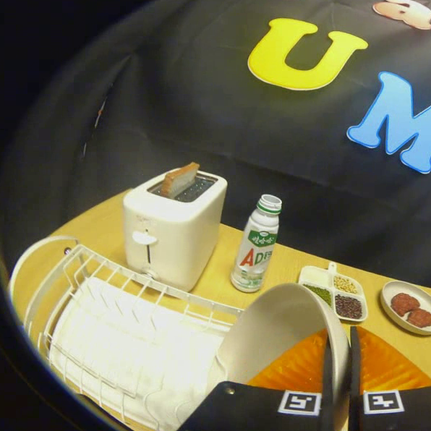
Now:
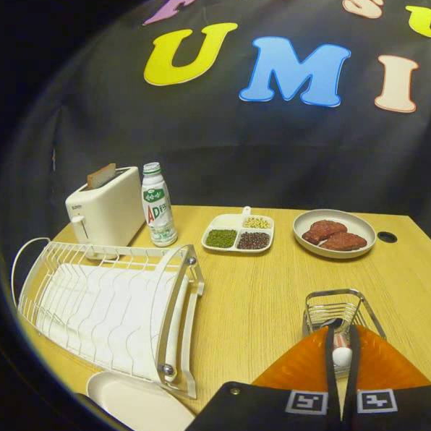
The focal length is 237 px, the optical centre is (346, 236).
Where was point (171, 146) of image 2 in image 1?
[254, 160]
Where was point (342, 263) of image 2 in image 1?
[421, 339]
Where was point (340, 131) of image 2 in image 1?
[420, 199]
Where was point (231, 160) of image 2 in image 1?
[312, 198]
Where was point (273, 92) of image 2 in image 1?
[379, 140]
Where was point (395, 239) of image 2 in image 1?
out of view
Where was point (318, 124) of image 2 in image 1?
[405, 186]
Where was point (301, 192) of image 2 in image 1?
[365, 250]
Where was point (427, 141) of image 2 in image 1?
out of view
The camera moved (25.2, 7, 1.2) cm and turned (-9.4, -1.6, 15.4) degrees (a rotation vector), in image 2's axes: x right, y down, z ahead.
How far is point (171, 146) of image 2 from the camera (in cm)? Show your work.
Same point in image 1: (254, 160)
Lens distortion: too large to triangulate
Estimated depth ≈ 57.7 cm
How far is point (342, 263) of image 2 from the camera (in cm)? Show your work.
Same point in image 1: (421, 339)
Lens distortion: too large to triangulate
Estimated depth ≈ 50.6 cm
